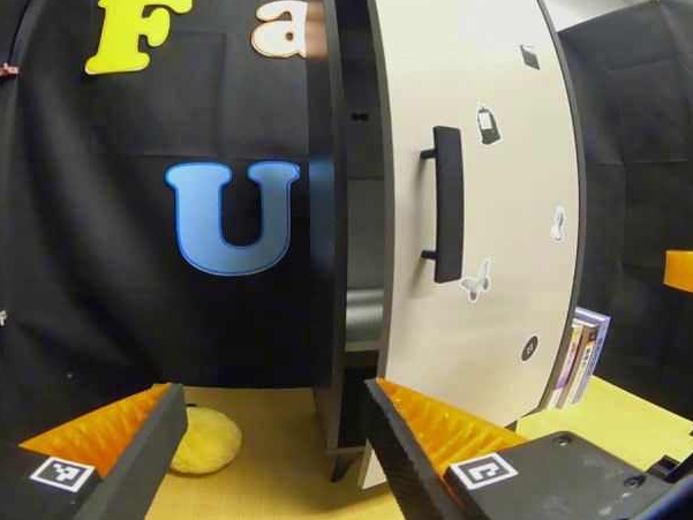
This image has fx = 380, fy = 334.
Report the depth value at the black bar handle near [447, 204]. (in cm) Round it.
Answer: The camera is 31 centimeters from the black bar handle near [447, 204].
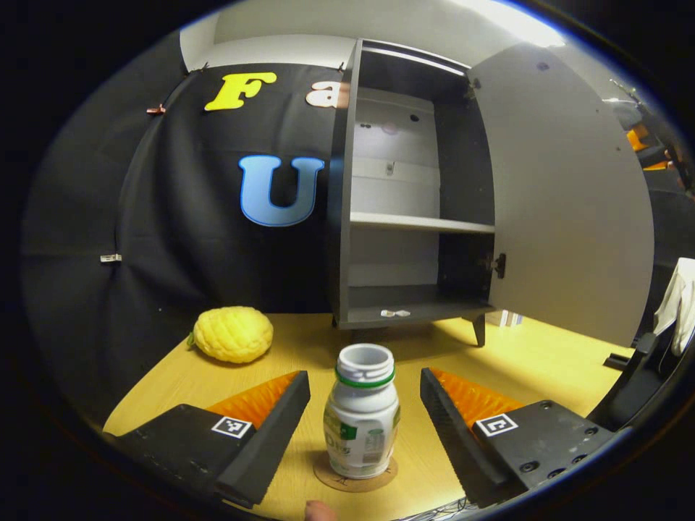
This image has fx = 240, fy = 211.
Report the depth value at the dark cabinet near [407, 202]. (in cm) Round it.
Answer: The camera is 71 centimeters from the dark cabinet near [407, 202].
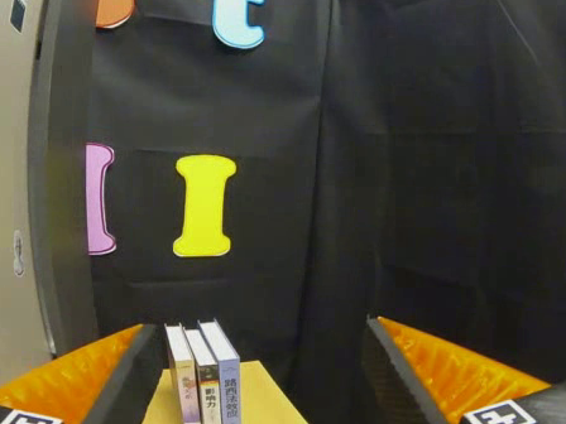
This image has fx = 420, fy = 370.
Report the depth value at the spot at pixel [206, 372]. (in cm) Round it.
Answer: The camera is 59 centimeters from the spot at pixel [206, 372].
